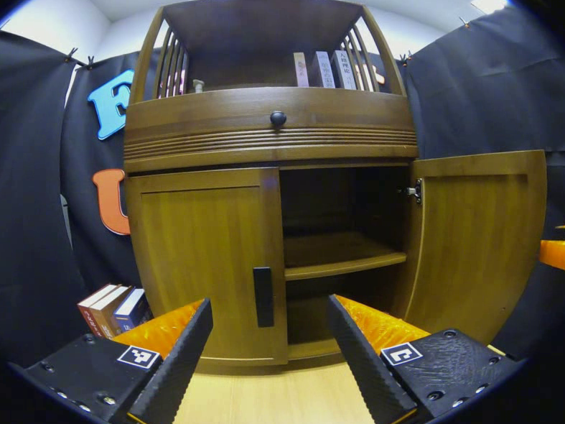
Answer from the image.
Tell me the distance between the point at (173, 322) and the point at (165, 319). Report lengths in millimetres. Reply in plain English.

Just about 6 millimetres.

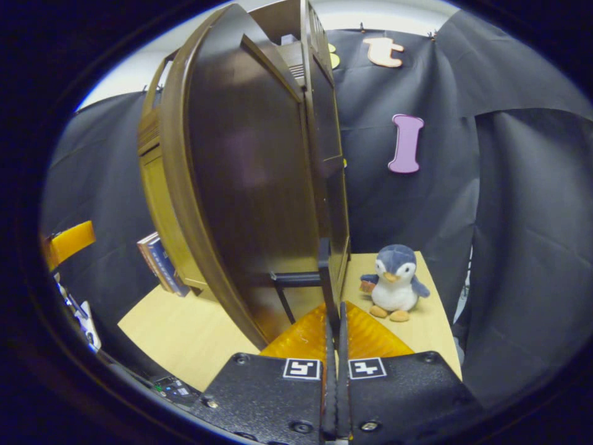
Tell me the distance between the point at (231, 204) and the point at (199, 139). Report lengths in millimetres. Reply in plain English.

Just about 52 millimetres.

